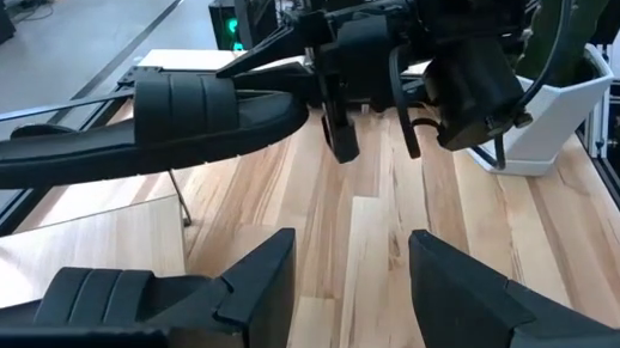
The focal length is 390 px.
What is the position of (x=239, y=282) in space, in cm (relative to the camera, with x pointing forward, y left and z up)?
(7.3, 1.3, -2.0)

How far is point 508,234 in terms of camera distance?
43.2 centimetres

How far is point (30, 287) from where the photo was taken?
0.360 meters

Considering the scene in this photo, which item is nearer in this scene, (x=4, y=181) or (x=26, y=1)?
(x=4, y=181)

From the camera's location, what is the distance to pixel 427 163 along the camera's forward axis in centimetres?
53.1

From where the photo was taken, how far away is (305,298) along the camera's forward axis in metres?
0.393

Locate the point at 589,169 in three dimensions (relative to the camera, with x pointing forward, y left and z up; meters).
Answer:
(0.503, -0.375, 0.007)

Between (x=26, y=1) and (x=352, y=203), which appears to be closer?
(x=352, y=203)

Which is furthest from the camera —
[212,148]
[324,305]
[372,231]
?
[372,231]

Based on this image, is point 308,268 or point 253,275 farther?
point 308,268

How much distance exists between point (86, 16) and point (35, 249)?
3.780 meters

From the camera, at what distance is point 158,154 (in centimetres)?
28.7

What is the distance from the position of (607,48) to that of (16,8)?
4.590m

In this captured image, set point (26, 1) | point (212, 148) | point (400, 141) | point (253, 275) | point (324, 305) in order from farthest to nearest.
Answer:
point (26, 1)
point (400, 141)
point (324, 305)
point (212, 148)
point (253, 275)

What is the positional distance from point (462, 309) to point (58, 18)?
13.924 feet

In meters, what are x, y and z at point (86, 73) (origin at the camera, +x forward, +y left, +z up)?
(2.658, 1.499, 0.677)

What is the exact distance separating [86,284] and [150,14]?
3587 mm

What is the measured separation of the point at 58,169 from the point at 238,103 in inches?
5.50

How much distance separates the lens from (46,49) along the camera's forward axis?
298.5 cm

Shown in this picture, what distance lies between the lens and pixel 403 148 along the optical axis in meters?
0.556

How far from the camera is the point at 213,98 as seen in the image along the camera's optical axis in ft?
0.929

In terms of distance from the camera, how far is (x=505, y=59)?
27.1cm

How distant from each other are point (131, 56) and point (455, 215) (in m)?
2.893
